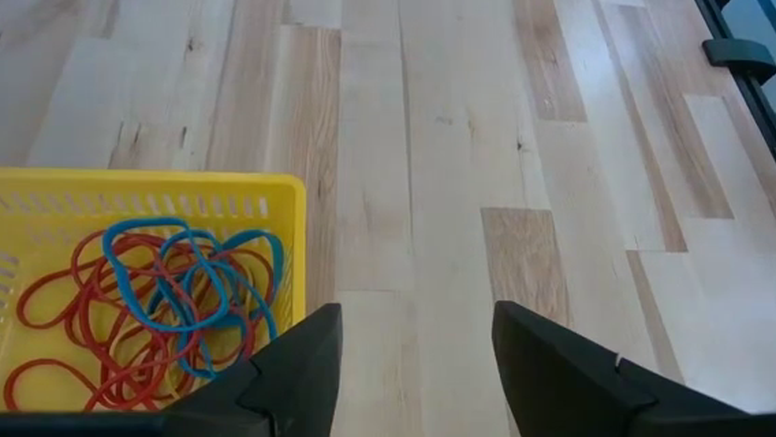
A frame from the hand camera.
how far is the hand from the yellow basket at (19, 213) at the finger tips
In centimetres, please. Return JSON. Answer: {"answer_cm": 20.1}
